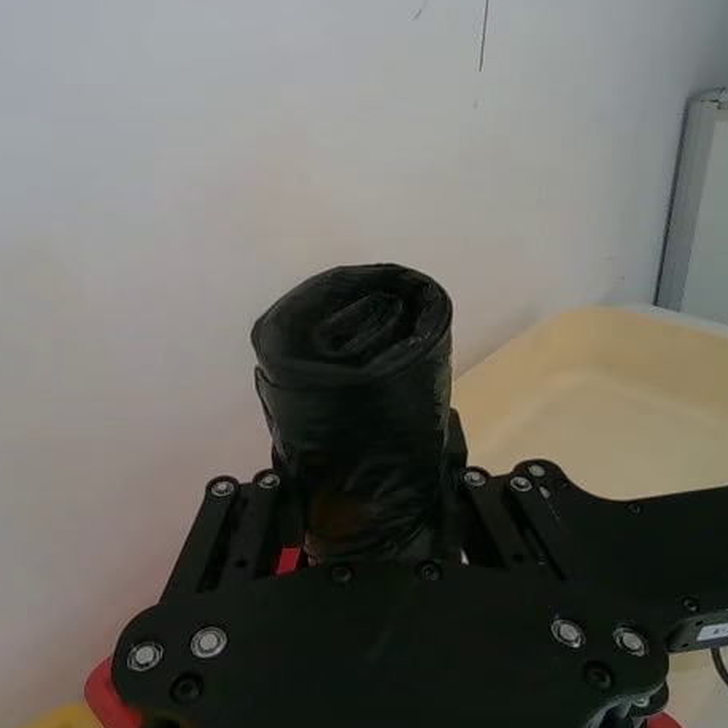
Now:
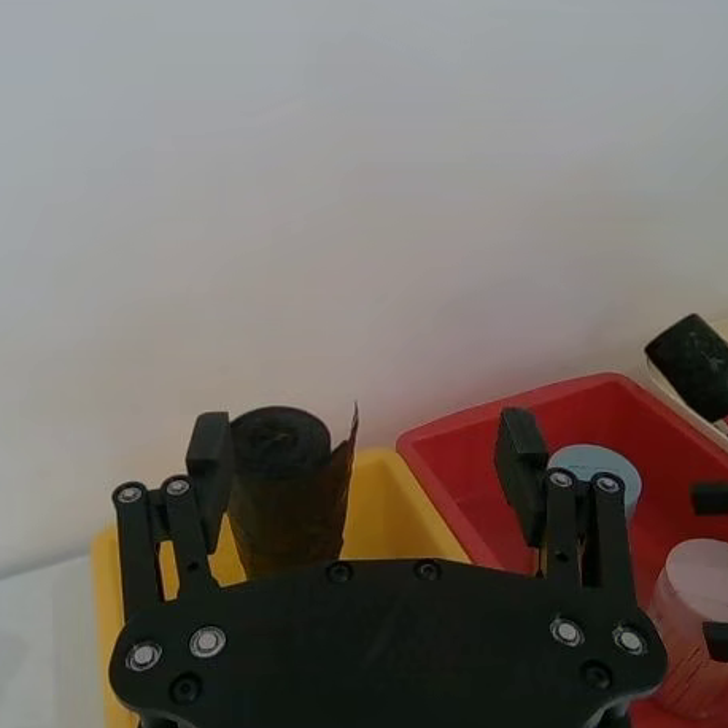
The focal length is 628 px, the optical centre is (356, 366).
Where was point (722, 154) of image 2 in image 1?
[364, 256]
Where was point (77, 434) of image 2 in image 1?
out of view
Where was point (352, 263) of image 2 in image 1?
out of view
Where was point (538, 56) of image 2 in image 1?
[120, 210]
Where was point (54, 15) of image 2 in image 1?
out of view
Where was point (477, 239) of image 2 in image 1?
[114, 412]
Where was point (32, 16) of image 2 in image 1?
out of view
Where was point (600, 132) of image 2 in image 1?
[225, 268]
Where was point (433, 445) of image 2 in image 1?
hidden
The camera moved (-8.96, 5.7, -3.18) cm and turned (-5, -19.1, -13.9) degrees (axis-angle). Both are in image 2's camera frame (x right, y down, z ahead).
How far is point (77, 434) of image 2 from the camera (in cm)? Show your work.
In image 1: out of view, so can't triangulate
Depth ≈ 37.1 cm
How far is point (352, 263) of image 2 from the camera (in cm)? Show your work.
In image 1: out of view, so can't triangulate
Depth ≈ 36.8 cm
